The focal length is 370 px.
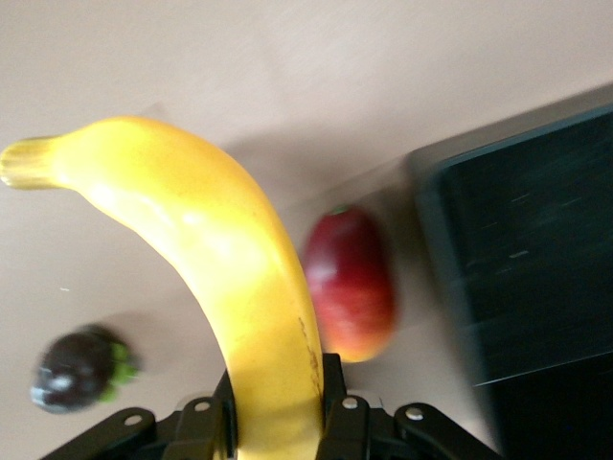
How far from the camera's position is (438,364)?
32.6 cm

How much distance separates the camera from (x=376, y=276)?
240mm

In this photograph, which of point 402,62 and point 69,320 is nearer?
point 402,62

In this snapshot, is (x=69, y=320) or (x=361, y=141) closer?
(x=361, y=141)

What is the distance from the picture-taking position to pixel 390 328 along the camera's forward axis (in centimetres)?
26.2

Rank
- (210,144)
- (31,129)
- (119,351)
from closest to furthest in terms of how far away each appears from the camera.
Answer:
1. (210,144)
2. (31,129)
3. (119,351)

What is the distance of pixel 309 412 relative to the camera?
120 millimetres

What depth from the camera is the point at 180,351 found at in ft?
1.075

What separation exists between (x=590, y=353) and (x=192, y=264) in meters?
0.358

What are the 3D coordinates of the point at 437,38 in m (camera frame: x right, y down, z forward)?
(0.084, -0.129, 0.243)

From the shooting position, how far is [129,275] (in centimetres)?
30.5

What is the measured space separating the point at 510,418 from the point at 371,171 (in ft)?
0.770

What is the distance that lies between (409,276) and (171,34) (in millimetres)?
246

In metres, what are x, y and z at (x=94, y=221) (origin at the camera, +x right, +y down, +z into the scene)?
(-0.170, -0.010, 0.291)

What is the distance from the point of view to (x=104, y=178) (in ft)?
0.365

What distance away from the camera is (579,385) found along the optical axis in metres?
0.308

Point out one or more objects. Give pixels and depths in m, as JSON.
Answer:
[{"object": "banana", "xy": [207, 260], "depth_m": 0.112}]

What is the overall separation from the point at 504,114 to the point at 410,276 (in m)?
0.136
